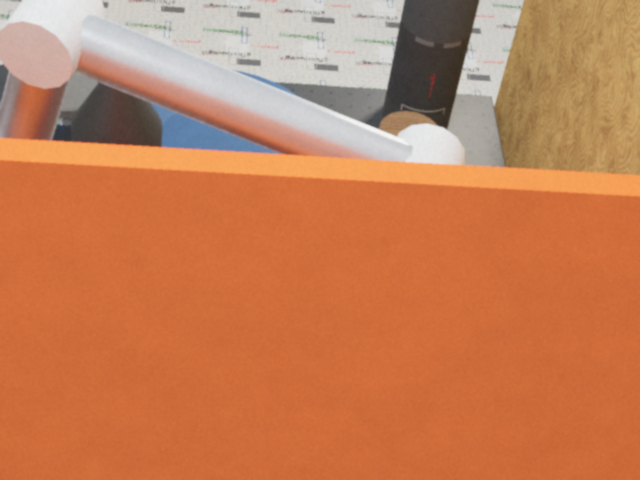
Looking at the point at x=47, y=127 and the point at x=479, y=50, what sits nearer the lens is the point at x=47, y=127.
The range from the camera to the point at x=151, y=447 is 102.1 cm.
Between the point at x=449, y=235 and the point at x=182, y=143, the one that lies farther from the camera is the point at x=182, y=143.
